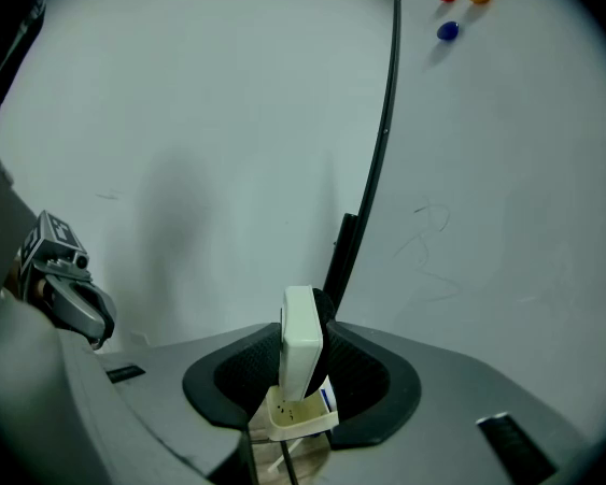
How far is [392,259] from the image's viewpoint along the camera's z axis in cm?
14.5

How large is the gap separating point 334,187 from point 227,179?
16.80 inches

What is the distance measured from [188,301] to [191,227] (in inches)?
13.16

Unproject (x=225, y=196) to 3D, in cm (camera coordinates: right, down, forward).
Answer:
(-27.8, -16.6, 54.1)

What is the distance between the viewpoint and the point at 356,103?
0.575 m

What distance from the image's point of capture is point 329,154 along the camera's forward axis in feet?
2.022

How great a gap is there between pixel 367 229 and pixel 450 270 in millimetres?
107

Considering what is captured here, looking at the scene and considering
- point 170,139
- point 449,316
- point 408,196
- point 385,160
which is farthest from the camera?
point 170,139

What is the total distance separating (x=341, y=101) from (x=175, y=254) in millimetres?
920

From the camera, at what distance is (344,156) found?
0.639 meters

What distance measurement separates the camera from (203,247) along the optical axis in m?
0.568

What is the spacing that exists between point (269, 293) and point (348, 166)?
673 millimetres

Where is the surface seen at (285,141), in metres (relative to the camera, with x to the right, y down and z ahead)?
(-0.065, -0.377, 0.547)

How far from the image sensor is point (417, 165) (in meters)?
0.125

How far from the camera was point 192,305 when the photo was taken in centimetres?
61.6

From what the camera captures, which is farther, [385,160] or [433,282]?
[385,160]

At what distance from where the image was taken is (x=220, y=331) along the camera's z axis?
702 mm

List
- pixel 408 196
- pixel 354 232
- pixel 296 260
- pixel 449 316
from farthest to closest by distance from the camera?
pixel 296 260 → pixel 354 232 → pixel 408 196 → pixel 449 316

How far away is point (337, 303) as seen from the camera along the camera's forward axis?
0.224 m

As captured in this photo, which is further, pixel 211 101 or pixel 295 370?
pixel 211 101

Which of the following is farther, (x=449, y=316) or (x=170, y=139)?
(x=170, y=139)

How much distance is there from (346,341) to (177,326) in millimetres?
896

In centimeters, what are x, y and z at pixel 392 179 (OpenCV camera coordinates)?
(9.7, -6.9, 15.6)
